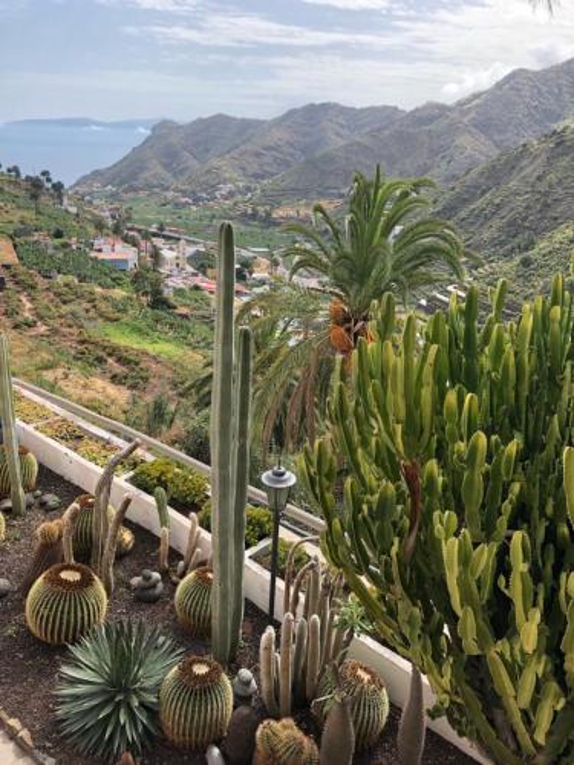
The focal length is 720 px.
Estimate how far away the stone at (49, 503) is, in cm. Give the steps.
Edge pixels: (38, 501), (61, 501)
Real span: about 26.4 cm
Span in the image = 61 - 38 = 23 px
Distance = focal length * real span / span in the image = 720 * 26.4 / 23 = 826.4 cm
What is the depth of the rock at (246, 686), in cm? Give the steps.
Edge pixels: (243, 667), (245, 704)
Real span: about 28.5 cm
Span in the image = sqrt((245 - 243)^2 + (704 - 667)^2) = 37 px
Distance = focal length * real span / span in the image = 720 * 28.5 / 37 = 554.6 cm
